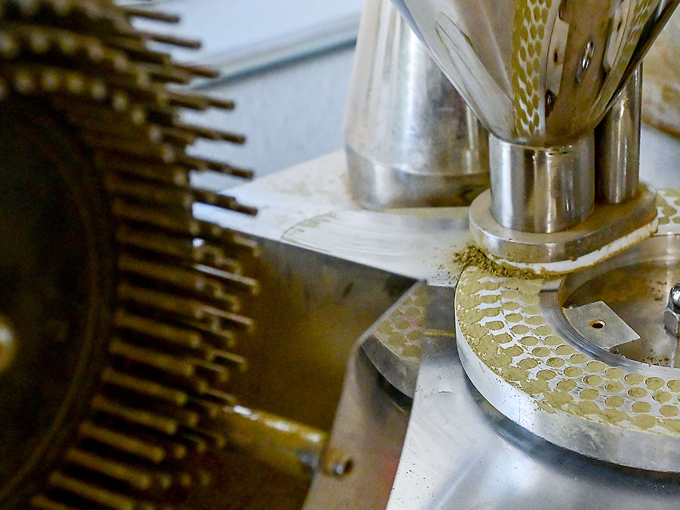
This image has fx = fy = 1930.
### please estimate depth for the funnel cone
About 1.37m.

